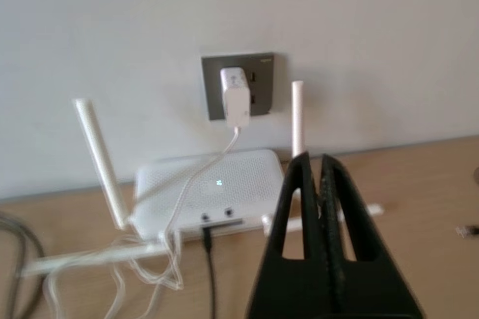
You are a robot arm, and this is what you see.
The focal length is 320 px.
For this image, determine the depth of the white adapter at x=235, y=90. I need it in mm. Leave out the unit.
348
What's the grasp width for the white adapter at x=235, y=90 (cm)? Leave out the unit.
3.0
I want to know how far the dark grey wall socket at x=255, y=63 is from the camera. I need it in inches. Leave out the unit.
14.9
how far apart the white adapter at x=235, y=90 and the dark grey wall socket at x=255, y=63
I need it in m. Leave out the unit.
0.054
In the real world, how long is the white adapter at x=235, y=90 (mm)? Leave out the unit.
68
